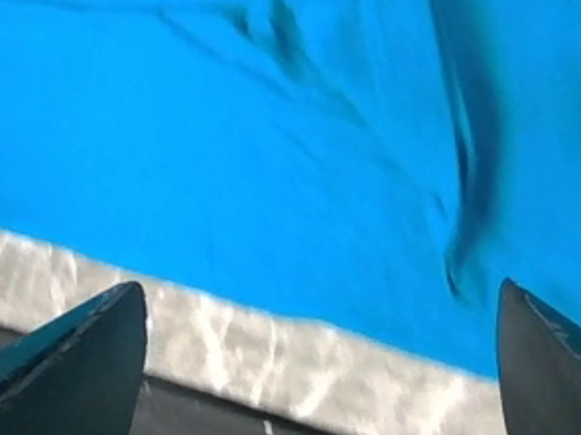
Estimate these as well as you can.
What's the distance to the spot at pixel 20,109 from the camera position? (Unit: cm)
36.0
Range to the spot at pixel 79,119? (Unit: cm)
34.3
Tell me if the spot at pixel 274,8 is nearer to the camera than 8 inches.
No.
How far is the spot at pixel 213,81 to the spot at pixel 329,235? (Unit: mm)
75
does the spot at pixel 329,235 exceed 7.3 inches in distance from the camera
Yes.
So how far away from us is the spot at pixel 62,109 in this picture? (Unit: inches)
13.7
